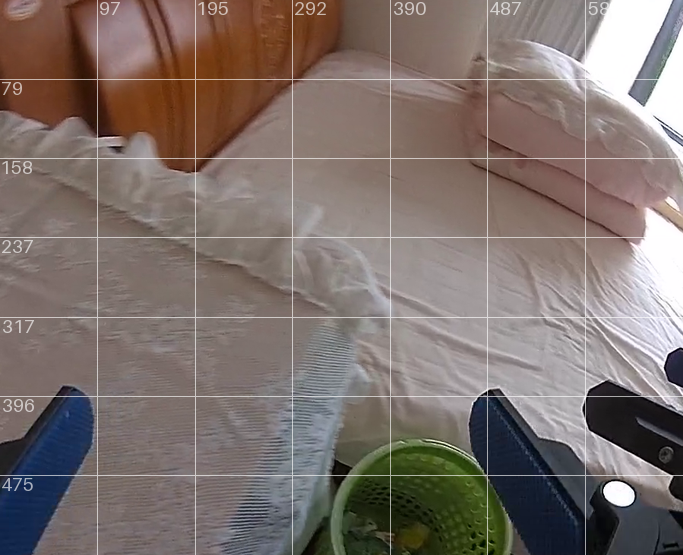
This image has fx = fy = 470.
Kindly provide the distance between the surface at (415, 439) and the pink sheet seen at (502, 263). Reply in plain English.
Approximately 53.2 cm.
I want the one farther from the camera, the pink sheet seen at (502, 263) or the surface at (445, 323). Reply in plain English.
The pink sheet seen at (502, 263).
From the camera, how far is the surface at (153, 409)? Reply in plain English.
It's 28.7 cm away.
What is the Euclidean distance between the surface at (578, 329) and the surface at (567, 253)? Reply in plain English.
Approximately 26.2 cm.
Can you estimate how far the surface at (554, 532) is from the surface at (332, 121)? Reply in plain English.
I get 125.3 cm.
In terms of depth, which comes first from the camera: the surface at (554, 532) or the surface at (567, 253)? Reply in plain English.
It's the surface at (554, 532).
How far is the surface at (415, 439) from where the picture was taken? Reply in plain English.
Its depth is about 63.7 cm.
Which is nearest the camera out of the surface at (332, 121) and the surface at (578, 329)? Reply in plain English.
The closer one is the surface at (578, 329).
